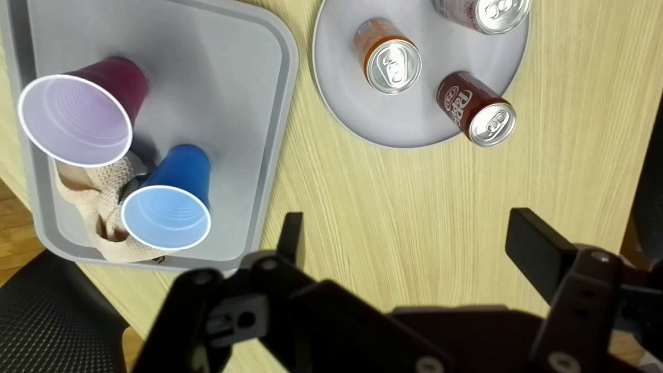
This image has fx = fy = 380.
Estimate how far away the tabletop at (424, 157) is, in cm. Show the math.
Real span ≈ 57.2 cm
Endpoints: (280, 157), (643, 157)
Span in the image = 643 - 280 = 363 px
Distance = focal length · real span / span in the image = 380 · 57.2 / 363 = 59.9 cm
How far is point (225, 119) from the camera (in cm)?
48.6
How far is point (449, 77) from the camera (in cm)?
48.1
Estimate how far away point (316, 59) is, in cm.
44.8
